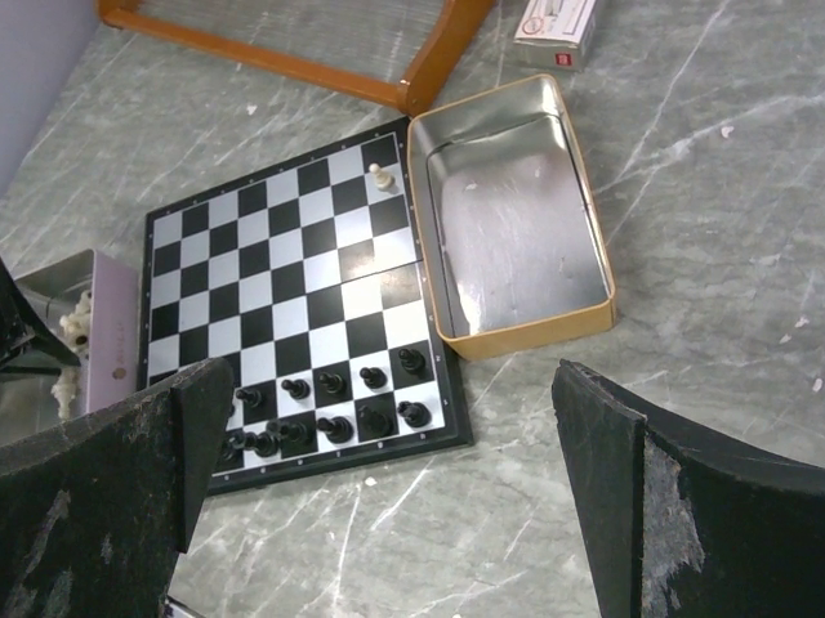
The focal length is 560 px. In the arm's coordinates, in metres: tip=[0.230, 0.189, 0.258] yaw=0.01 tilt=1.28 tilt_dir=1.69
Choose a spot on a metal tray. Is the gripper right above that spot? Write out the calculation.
Metal tray: at (499, 179)
Spot straight below the gripper: (529, 472)
Gap right in the image ≈ -0.007 m
Gap up in the image ≈ 0.225 m
Image right, in the arm's axes = (cos(yaw), sin(yaw)) = (cos(0.01), sin(0.01)) = (1.000, 0.010)
Image up, in the arm's axes = (-sin(yaw), cos(yaw)) = (-0.010, 1.000)
Move = gap right × image right + gap up × image up = -0.007 × (1.000, 0.010) + 0.225 × (-0.010, 1.000) = (-0.009, 0.225) m
New position = tip + move = (0.230, 0.189) + (-0.009, 0.225) = (0.221, 0.414) m
Length of the move = √((-0.009)² + 0.225²) = 0.225 m
Lined up (within 0.02 m)? 0.225 ≥ 0.02, so no
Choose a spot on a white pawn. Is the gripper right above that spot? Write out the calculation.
White pawn: at (380, 174)
Spot straight below the gripper: (529, 472)
Gap right in the image ≈ -0.100 m
Gap up in the image ≈ 0.237 m
Image right, in the arm's axes = (cos(yaw), sin(yaw)) = (cos(0.01), sin(0.01)) = (1.000, 0.010)
Image up, in the arm's axes = (-sin(yaw), cos(yaw)) = (-0.010, 1.000)
Move = gap right × image right + gap up × image up = -0.100 × (1.000, 0.010) + 0.237 × (-0.010, 1.000) = (-0.102, 0.236) m
New position = tip + move = (0.230, 0.189) + (-0.102, 0.236) = (0.128, 0.425) m
Length of the move = √((-0.102)² + 0.236²) = 0.257 m
Lined up (within 0.02 m)? 0.257 ≥ 0.02, so no
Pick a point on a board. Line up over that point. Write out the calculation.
Board: at (286, 276)
Spot straight below the gripper: (529, 472)
Gap right in the image ≈ -0.186 m
Gap up in the image ≈ 0.162 m
Image right, in the arm's axes = (cos(yaw), sin(yaw)) = (cos(0.01), sin(0.01)) = (1.000, 0.010)
Image up, in the arm's axes = (-sin(yaw), cos(yaw)) = (-0.010, 1.000)
Move = gap right × image right + gap up × image up = -0.186 × (1.000, 0.010) + 0.162 × (-0.010, 1.000) = (-0.188, 0.160) m
New position = tip + move = (0.230, 0.189) + (-0.188, 0.160) = (0.042, 0.349) m
Length of the move = √((-0.188)² + 0.160²) = 0.247 m
Lined up before the move (within 0.02 m)? 0.247 ≥ 0.02, so no
